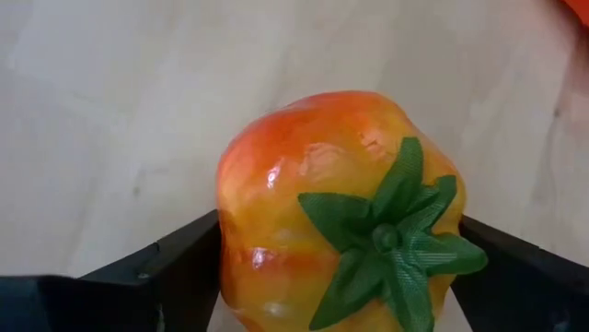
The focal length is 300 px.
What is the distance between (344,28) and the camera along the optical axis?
142mm

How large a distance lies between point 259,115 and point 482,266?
0.099 m

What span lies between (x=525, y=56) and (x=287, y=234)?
0.545 ft

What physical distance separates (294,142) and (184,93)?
0.255 feet

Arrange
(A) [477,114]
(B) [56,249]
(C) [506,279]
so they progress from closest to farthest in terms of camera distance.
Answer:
1. (C) [506,279]
2. (B) [56,249]
3. (A) [477,114]

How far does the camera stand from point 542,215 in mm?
155

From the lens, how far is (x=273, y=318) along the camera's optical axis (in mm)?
73

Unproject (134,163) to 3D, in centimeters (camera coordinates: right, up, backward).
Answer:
(-6.9, 0.2, -12.6)

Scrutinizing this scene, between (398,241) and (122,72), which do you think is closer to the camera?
(398,241)

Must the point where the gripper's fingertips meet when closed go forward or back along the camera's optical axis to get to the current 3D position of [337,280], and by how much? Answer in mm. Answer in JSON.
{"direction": "back", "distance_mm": 40}

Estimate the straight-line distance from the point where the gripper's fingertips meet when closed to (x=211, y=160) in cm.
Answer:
5.6

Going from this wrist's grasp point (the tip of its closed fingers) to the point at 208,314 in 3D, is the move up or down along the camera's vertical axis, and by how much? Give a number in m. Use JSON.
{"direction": "down", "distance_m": 0.025}

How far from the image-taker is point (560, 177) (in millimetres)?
157

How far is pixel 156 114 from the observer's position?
0.418ft

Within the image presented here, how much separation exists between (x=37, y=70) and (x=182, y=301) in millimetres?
116

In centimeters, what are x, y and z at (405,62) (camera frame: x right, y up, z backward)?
(5.3, 5.3, -14.6)

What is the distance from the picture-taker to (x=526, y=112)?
15.5 cm

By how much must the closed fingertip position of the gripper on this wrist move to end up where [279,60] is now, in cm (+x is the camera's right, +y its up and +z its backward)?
(-1.8, 6.9, -2.7)

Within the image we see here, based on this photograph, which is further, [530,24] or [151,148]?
[530,24]

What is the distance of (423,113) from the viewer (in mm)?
147

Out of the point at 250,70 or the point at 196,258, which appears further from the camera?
the point at 250,70

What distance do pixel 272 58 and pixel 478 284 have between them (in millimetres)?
116

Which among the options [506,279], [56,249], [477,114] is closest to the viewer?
[506,279]

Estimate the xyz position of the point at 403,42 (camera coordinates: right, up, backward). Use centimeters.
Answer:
(5.3, 6.2, -14.7)

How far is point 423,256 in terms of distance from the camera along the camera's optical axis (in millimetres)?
71

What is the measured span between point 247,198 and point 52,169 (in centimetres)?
9.8

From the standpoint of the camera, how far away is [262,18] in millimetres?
135
